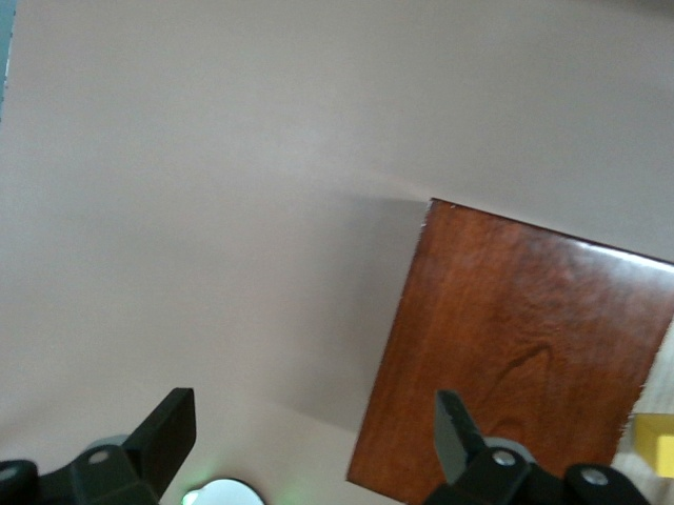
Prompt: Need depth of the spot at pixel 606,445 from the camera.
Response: Its depth is about 41.7 cm.

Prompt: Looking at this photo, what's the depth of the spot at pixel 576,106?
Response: Estimated at 58.2 cm.

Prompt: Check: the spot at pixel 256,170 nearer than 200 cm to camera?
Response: Yes

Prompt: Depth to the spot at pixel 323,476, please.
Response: Roughly 71.7 cm.

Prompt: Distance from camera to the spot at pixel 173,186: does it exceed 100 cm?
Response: No

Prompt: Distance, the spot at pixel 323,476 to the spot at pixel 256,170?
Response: Straight line: 54.5 cm.

